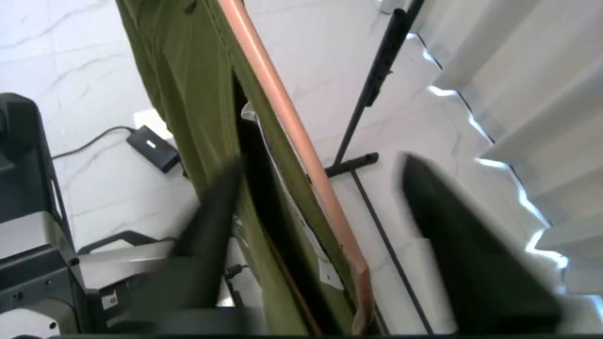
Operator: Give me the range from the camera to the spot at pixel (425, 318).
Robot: Approximately 3.4 ft
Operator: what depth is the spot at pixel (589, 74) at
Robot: Approximately 3.0 ft
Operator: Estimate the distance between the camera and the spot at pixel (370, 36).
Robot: Approximately 5.2 ft
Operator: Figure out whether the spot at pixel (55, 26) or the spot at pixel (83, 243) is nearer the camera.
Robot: The spot at pixel (83, 243)
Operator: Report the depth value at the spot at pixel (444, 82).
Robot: Approximately 4.7 ft
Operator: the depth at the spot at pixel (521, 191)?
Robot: Approximately 4.1 ft
